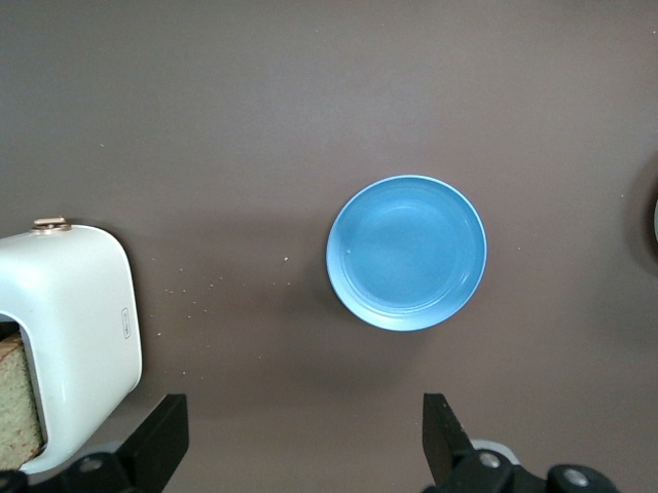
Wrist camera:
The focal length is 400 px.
How much is the distance from the white toaster at (77, 329) to the blue plate at (406, 252)?
Options: 14.7 inches | 26.6 inches | 48.1 inches | 87.1 inches
Answer:
14.7 inches
Range to pixel (205, 190)?
Options: 19.3 inches | 41.9 inches
Answer:
19.3 inches
Distance from the brown bread slice at (15, 406) to pixel (457, 126)?
Options: 50.3 inches | 32.7 inches | 77.4 inches | 21.3 inches
Answer:
21.3 inches
Depth check: is the blue plate at (406, 252) in front of the brown bread slice at (15, 406) from the camera's point of view?
Options: Yes | No
Answer:
No
Which is further off, pixel (542, 189) or the white toaster at (77, 329)?
Options: the white toaster at (77, 329) | pixel (542, 189)
Answer:
pixel (542, 189)
Camera-to-pixel (104, 354) range?
Options: 9.7 inches | 16.9 inches | 29.4 inches
Answer:
16.9 inches
Give me the range from the camera to pixel (457, 126).
Options: 19.1 inches | 32.5 inches
Answer:
19.1 inches
Depth estimate for pixel (392, 75), please.
Options: 12.0 inches | 18.5 inches | 7.8 inches | 28.4 inches
Answer:
18.5 inches
